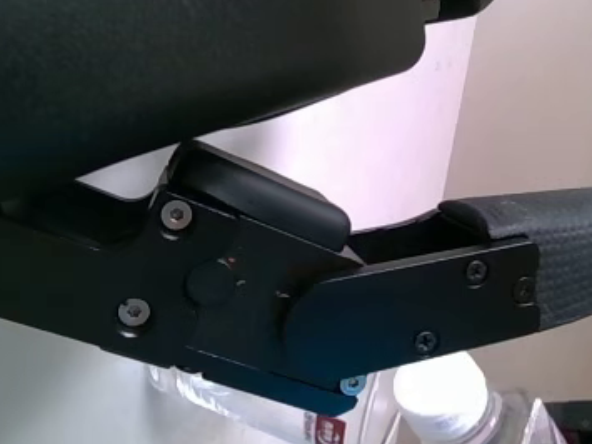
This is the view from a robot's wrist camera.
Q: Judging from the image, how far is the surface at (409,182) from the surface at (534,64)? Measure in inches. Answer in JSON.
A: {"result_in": 9}
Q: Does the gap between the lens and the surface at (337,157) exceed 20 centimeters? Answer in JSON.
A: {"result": true}
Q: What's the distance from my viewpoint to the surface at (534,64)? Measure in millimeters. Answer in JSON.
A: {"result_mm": 651}
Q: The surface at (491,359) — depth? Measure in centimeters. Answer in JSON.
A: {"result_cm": 77}
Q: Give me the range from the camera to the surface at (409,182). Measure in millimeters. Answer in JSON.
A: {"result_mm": 540}
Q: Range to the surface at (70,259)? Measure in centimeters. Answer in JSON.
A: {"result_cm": 9}
